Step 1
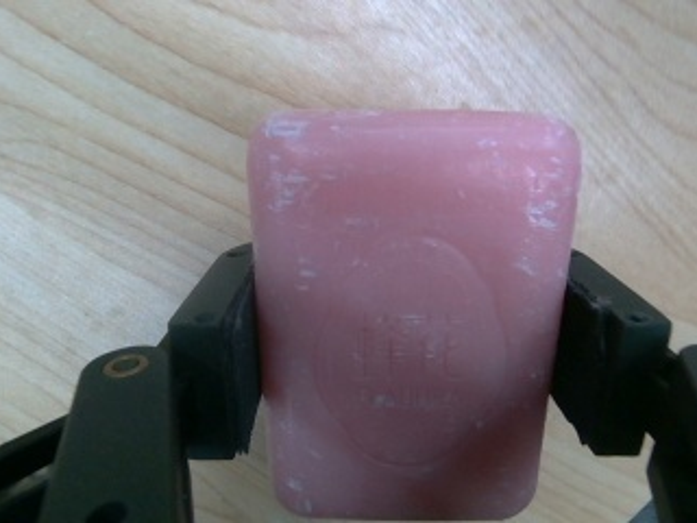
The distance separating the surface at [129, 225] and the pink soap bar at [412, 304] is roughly 7.7 centimeters.
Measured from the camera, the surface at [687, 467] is 6.3 centimeters away.
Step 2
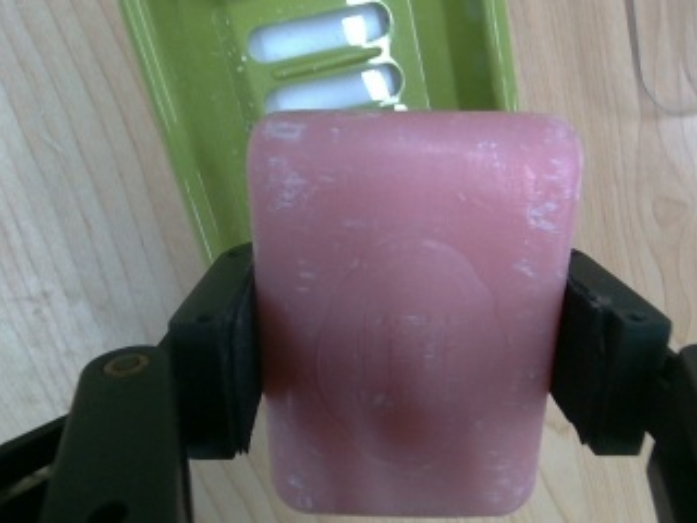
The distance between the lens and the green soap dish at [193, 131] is 12.0 centimeters.
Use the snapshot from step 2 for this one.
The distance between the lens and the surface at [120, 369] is 6.7 centimeters.
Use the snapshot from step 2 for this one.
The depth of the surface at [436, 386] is 7.4 centimeters.
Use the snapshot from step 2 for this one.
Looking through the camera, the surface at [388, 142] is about 6.5 centimeters away.
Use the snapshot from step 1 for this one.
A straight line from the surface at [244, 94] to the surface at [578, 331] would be 8.3 centimeters long.
